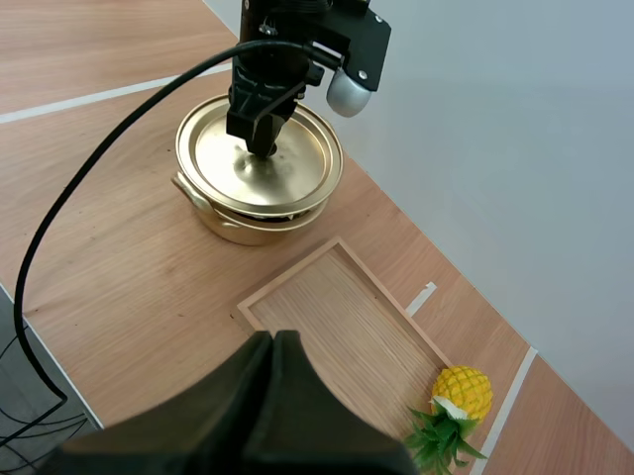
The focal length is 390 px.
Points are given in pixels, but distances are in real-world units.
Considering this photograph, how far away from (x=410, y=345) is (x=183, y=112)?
41.3 cm

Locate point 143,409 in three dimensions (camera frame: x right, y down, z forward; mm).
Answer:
(-146, 139, 315)

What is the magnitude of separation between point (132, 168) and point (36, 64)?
178mm

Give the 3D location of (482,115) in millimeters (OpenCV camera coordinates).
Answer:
(187, -144, 436)

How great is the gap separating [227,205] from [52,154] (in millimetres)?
210

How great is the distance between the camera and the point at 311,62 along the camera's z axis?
308mm

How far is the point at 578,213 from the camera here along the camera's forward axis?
1.372 ft

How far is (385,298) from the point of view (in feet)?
1.489

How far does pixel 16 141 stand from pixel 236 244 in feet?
0.813

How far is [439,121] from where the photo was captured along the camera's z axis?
474 mm

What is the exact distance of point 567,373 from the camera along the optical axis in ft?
1.701

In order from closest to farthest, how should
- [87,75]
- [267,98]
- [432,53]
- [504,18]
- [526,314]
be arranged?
1. [267,98]
2. [504,18]
3. [432,53]
4. [87,75]
5. [526,314]

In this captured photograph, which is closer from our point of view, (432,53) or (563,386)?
(432,53)

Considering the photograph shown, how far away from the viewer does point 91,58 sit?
19.18 inches

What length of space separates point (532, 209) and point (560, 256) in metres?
0.067

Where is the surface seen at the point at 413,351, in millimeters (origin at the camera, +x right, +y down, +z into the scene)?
(109, 128, 444)

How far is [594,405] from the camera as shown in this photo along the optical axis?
0.513 m

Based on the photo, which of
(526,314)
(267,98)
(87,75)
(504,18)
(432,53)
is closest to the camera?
(267,98)

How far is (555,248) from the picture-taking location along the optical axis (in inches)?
17.80

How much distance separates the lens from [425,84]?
46.4 centimetres

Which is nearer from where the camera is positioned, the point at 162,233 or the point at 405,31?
the point at 162,233

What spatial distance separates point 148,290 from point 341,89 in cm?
25.9
